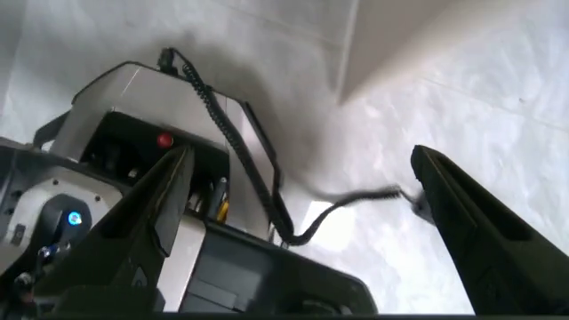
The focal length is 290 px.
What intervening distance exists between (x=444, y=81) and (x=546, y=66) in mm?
226

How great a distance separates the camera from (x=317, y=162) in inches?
31.56

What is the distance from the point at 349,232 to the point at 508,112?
512mm

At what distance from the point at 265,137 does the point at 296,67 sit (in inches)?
10.90

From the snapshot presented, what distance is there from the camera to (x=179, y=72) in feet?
1.893

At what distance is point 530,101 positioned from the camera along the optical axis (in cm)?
72.0

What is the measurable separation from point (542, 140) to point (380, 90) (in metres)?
0.430

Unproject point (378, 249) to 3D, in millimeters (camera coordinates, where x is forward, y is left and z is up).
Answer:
(825, -270, -258)

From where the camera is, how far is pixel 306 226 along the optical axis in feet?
2.745

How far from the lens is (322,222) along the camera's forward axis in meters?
0.831

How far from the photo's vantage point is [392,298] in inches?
33.29

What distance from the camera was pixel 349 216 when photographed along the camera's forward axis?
0.819 metres

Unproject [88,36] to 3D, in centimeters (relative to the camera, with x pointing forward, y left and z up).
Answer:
(79.8, 54.1, 34.1)

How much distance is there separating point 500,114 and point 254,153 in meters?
0.643

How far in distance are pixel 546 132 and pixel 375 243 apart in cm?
51.7

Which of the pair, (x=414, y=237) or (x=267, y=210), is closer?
(x=267, y=210)

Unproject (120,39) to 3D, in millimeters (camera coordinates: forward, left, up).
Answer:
(791, 447, 327)

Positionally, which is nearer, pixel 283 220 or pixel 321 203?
pixel 283 220

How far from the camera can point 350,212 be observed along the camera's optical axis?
2.678 ft

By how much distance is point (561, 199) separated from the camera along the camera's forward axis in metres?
0.754

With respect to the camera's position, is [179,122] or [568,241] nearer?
[179,122]
